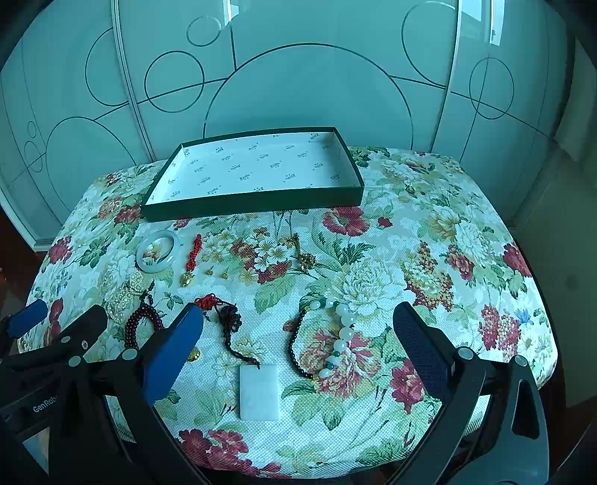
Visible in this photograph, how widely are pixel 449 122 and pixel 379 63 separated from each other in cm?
24.1

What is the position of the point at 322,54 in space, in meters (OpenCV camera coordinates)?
(0.046, -0.360, 0.336)

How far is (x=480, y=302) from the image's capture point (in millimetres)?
215

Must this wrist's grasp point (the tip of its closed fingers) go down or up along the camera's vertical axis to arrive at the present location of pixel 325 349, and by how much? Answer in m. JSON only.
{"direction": "down", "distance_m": 0.065}

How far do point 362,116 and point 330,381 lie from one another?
0.490 meters

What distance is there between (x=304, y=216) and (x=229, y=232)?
0.336 ft

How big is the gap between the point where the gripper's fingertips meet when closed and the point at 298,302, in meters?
0.104

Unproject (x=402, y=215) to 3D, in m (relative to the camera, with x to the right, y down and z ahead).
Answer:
(0.152, -0.037, 0.311)

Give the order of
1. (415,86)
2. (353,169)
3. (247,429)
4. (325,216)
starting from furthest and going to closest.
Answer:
(415,86)
(353,169)
(325,216)
(247,429)

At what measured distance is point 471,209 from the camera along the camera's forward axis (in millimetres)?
322

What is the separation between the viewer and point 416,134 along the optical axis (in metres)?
0.464

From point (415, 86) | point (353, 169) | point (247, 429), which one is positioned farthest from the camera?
point (415, 86)

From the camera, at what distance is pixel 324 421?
0.152 metres

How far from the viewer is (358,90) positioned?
0.393m

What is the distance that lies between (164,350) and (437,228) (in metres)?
0.344

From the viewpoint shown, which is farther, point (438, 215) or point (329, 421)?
point (438, 215)

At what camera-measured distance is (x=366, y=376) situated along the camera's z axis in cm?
17.7

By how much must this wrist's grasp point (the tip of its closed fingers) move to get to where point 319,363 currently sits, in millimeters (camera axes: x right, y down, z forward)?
(18, 76, 59)

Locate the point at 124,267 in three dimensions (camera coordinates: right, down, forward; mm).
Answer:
(-248, 38, 258)

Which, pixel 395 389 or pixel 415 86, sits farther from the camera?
pixel 415 86

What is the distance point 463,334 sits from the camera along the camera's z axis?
0.192 m

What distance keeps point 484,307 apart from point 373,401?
7.21 inches

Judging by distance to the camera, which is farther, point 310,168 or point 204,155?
point 204,155

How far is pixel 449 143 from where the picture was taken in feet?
1.573

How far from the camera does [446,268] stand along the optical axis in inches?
9.83

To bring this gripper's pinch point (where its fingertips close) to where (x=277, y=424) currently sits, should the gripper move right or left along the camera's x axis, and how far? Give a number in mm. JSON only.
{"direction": "left", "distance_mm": 19}

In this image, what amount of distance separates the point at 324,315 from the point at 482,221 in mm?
325
